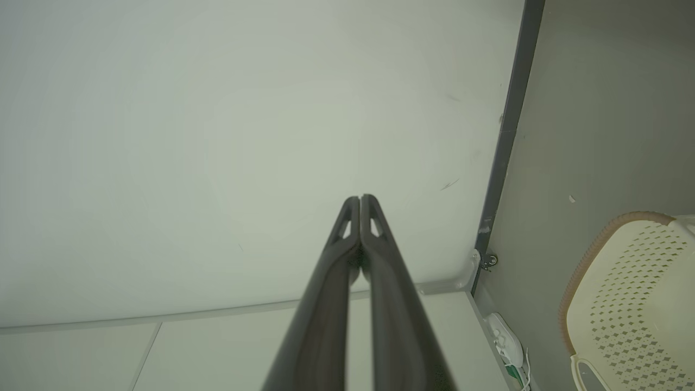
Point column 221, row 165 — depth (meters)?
0.661 m
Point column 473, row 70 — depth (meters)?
0.585 m
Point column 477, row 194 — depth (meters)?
0.789 m
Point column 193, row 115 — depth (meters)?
0.584 m
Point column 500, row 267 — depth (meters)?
0.845 m
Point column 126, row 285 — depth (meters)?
0.876 m
